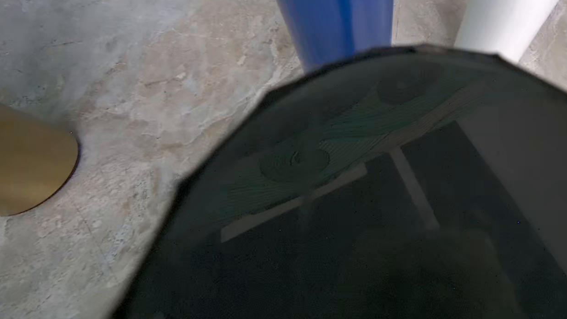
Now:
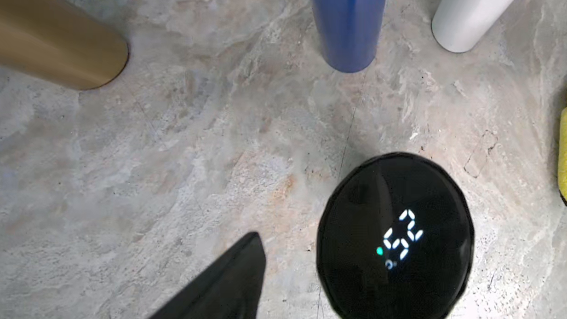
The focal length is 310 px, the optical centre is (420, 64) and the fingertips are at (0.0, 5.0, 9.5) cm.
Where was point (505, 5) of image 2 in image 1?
[544, 15]
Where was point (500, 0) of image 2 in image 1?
[539, 7]
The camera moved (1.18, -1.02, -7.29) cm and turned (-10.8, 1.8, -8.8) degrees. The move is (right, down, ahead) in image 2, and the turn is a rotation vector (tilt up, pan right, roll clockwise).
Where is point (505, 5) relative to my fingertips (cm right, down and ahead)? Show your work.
Match in image 1: (544, 15)
Lens distortion: small
Corrected for the turn = (544, 15) rotated by (10.8, -1.8, 8.8) degrees = (549, -26)
Shift in x = 549 - 505 = 44 px
Pixels from centre = 549 - 420 = 129 px
Depth = (focal length × move right - pixels from centre × move ahead) / shift = (310 × 1.18 - 129 × (-7.29)) / 44 = (365.8 - (-940.41)) / 44 = 1306.21 / 44 = 29.7 cm
Right of the camera ≈ 8.2 cm
Down from the camera ≈ -5.3 cm
From the fingertips = (right, down, depth) - fingertips = (8.2, -5.3, 29.7) - (0.0, 5.0, 9.5) = (8.2, -10.3, 20.2) cm
If I closed now, would that point be between the fingertips? no
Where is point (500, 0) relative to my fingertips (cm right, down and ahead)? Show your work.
Match in image 1: (539, 7)
Lens distortion: small
Corrected for the turn = (539, 7) rotated by (10.8, -1.8, 8.8) degrees = (546, -36)
Shift in x = 546 - 500 = 46 px
Pixels from centre = 546 - 420 = 126 px
Depth = (focal length × move right - pixels from centre × move ahead) / shift = (310 × 1.18 - 126 × (-7.29)) / 46 = (365.8 - (-918.54)) / 46 = 1284.34 / 46 = 27.9 cm
Right of the camera ≈ 7.2 cm
Down from the camera ≈ -5.4 cm
From the fingertips = (right, down, depth) - fingertips = (7.2, -5.4, 27.9) - (0.0, 5.0, 9.5) = (7.2, -10.4, 18.4) cm
If I closed now, would that point be between the fingertips? no
